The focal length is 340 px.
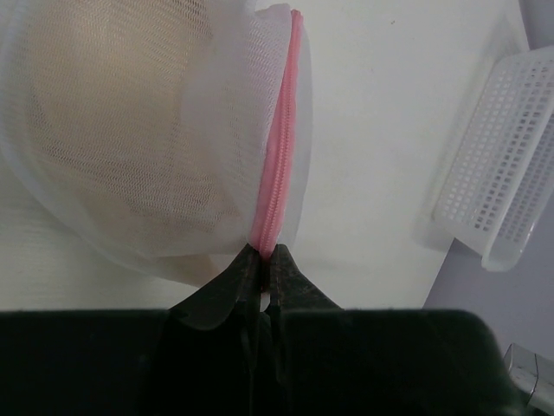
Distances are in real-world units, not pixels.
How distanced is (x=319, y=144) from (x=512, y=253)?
51.6cm

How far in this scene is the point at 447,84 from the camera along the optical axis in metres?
0.444

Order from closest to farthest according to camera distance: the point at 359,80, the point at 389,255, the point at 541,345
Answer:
1. the point at 359,80
2. the point at 389,255
3. the point at 541,345

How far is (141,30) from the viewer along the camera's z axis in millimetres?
192

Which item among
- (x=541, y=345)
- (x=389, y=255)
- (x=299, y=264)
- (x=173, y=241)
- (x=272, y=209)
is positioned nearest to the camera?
(x=272, y=209)

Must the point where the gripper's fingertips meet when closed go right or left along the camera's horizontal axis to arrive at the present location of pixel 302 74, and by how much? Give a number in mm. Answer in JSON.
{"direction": "right", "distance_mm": 24}

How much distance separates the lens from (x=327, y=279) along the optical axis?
0.411 meters

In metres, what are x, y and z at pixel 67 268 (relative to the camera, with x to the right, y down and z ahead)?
(-0.131, 0.034, 0.208)

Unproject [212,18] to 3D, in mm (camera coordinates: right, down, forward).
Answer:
(-42, -122, 212)

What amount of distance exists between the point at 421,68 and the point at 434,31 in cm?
4.2

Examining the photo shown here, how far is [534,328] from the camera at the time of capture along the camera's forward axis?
60.2cm

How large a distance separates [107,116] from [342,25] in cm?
20.8

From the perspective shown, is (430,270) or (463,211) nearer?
(463,211)

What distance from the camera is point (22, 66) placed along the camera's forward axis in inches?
6.62

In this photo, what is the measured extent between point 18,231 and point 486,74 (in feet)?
2.003

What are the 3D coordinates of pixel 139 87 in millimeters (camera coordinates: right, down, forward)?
(-84, -75, 202)

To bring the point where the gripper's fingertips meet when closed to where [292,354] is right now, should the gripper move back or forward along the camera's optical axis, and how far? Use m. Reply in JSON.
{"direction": "back", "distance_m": 0.118}

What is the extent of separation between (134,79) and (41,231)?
10.3cm

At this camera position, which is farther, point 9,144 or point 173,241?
point 173,241

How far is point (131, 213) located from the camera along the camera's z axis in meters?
0.217

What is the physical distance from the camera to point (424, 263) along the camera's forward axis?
61.1cm

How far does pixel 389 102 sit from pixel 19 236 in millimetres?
353

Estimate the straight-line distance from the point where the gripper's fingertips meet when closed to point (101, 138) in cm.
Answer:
12.3

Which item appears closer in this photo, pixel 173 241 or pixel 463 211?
pixel 173 241

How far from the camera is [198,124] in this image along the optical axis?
0.215m

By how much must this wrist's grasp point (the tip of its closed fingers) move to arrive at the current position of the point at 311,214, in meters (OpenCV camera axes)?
(0.038, -0.015, 0.198)

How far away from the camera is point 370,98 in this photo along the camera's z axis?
1.145ft
